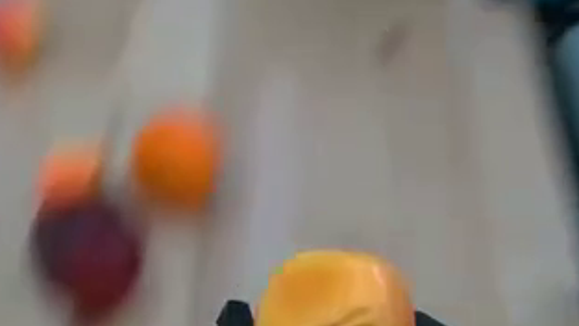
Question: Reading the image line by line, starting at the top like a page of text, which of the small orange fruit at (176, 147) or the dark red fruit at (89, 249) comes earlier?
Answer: The small orange fruit.

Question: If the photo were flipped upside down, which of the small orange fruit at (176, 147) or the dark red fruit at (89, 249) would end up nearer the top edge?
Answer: The dark red fruit.

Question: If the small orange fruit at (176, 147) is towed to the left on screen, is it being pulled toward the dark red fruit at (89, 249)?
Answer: Yes.

